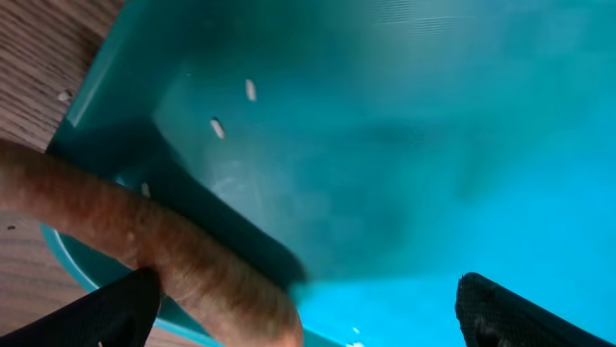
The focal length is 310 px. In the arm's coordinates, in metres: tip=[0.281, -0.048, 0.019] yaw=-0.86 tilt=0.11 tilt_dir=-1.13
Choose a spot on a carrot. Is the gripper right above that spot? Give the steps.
Carrot: pixel (243, 308)
Spot straight below the gripper: (299, 231)
Error right in the image ≈ -0.020 m
Error up in the image ≈ -0.011 m
Image right, in the arm's axes = (cos(yaw), sin(yaw)) = (cos(-0.86), sin(-0.86)) = (0.652, -0.758)
Image up, in the arm's axes = (-sin(yaw), cos(yaw)) = (0.758, 0.652)
Move = error right × image right + error up × image up = -0.020 × (0.652, -0.758) + (-0.011) × (0.758, 0.652) = (-0.021, 0.008) m
Goal = tip + move = (0.281, -0.048) + (-0.021, 0.008) = (0.260, -0.040) m
Length of the move = √((-0.021)² + 0.008²) = 0.022 m
Lined up (within 0.02 m)? 0.022 ≥ 0.02, so no
